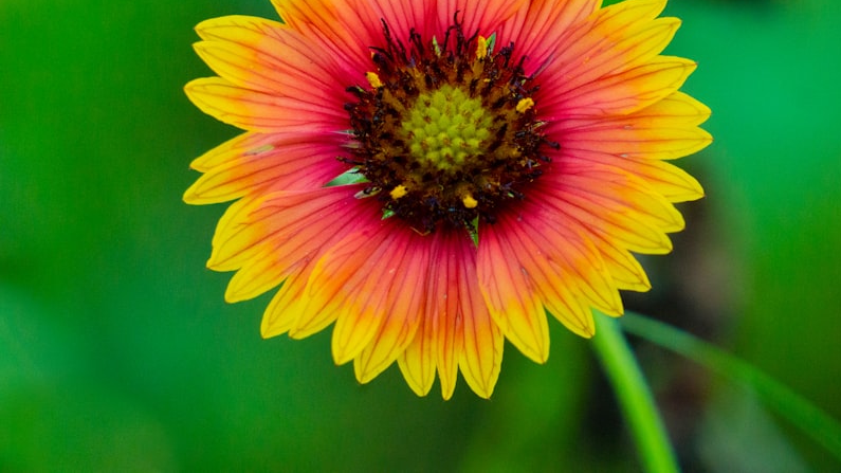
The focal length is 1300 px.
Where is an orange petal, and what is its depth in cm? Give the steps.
Position in the image: (264, 166)
Edges: (184, 194), (336, 153)
Apparent size = √((336 − 184)² + (194 − 153)²) = 157 px
Actual size ≈ 1.7 cm
Distance from the camera = focal length × actual size ÷ apparent size = 1300 × 1.7 ÷ 157 = 14.1 cm
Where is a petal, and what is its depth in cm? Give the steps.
Position in the image: (454, 326)
Edges: (448, 398), (454, 235)
Apparent size = √((454 − 448)² + (398 − 235)²) = 163 px
Actual size ≈ 1.7 cm
Distance from the camera = focal length × actual size ÷ apparent size = 1300 × 1.7 ÷ 163 = 13.6 cm
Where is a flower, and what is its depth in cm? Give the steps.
Position in the image: (442, 141)
Edges: (188, 200), (692, 69)
Apparent size = √((692 − 188)² + (200 − 69)²) = 521 px
Actual size ≈ 5.5 cm
Distance from the camera = focal length × actual size ÷ apparent size = 1300 × 5.5 ÷ 521 = 13.7 cm
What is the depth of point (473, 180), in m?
0.14
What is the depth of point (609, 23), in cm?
13.7
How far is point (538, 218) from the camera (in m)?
0.14
